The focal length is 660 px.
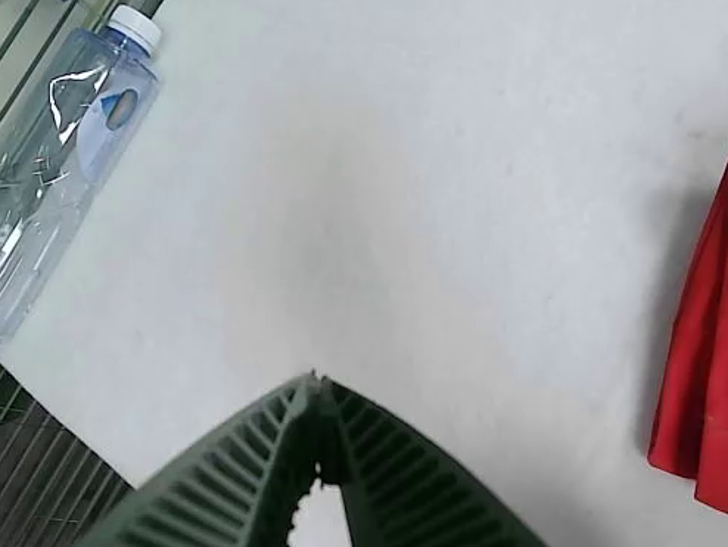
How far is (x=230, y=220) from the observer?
1.301 feet

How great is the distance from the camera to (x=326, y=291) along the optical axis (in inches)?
13.95

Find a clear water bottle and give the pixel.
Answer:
[33,196]

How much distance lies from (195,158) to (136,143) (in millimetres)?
56

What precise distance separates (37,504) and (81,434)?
102.9cm

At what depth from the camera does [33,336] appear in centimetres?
43.2

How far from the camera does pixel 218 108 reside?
43.0 centimetres

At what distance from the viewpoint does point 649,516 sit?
0.865ft

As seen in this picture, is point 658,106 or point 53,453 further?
point 53,453

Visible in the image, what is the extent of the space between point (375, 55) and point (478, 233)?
13.4cm

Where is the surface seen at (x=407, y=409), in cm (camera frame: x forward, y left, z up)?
(31.6, -2.1, -6.4)

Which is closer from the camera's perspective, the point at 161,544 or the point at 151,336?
the point at 161,544

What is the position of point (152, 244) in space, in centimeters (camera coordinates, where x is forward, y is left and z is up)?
(41.7, 13.3, 1.9)

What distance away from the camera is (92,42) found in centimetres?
42.6

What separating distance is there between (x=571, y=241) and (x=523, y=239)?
0.071 feet

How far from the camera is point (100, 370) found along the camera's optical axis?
40.0 centimetres

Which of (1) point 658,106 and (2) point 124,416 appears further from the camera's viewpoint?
(2) point 124,416

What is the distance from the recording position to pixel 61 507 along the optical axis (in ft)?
4.15
